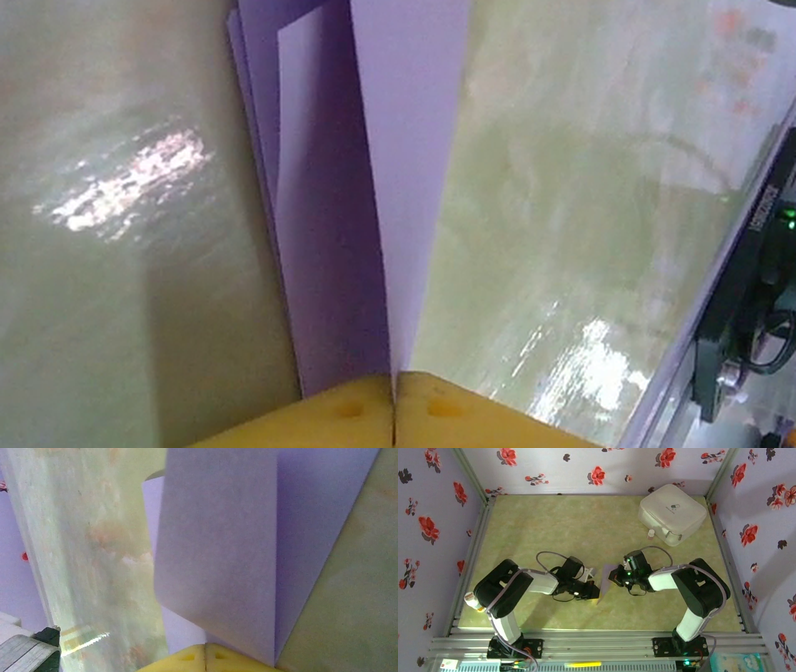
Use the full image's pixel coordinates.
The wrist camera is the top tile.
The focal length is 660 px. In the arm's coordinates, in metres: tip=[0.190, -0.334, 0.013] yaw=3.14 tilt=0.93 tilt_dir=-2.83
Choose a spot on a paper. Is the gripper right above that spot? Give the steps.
Paper: pixel (387, 12)
Spot straight below the gripper: (394, 366)
Gap right in the picture ≈ -0.003 m
Gap up in the picture ≈ 0.050 m
Picture right, in the arm's axes = (cos(yaw), sin(yaw)) = (cos(3.14), sin(3.14)) = (-1.000, 0.002)
Picture up, in the arm's axes = (-sin(yaw), cos(yaw)) = (-0.002, -1.000)
Move = gap right · picture right + gap up · picture up = -0.003 · (-1.000, 0.002) + 0.050 · (-0.002, -1.000) = (0.003, -0.050) m
Target = tip + move = (0.190, -0.334) + (0.003, -0.050) = (0.193, -0.384) m
Length of the move = √(0.003² + (-0.050)²) = 0.050 m
Lined up (within 0.02 m)? 0.050 ≥ 0.02, so no
